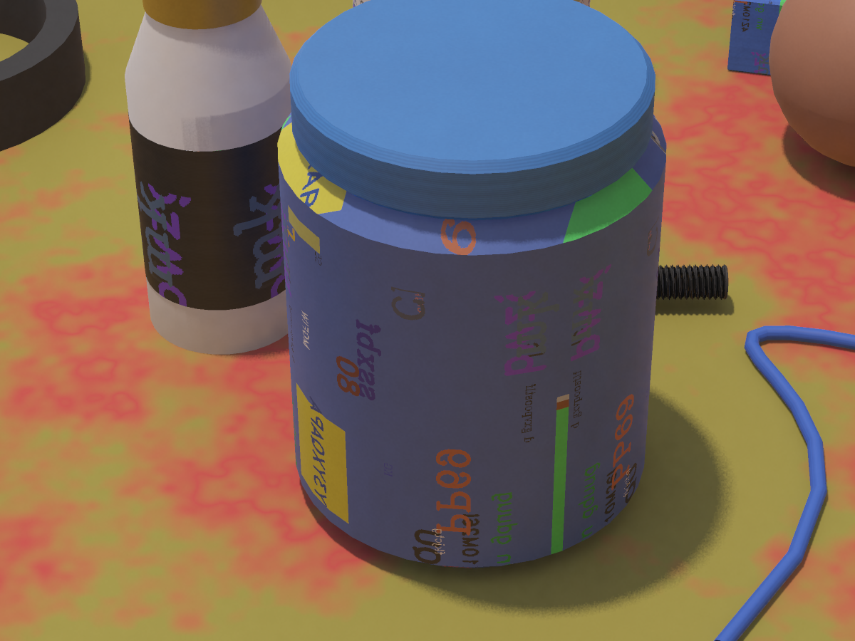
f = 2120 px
The z-distance from the camera to the jar @ column 471, row 273 is 44.7 cm.
When the spot at pixel column 742, row 377 and the spot at pixel column 432, row 70 are compared by camera distance, the farther is the spot at pixel column 742, row 377.
The spot at pixel column 432, row 513 is at a depth of 48.9 cm.
The distance from the camera to the spot at pixel column 124, row 131 is 66.6 cm.
